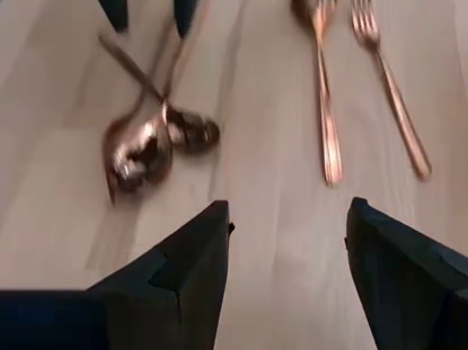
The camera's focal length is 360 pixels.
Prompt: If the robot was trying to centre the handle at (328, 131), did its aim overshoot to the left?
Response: yes

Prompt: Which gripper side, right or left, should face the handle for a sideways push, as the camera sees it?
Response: right

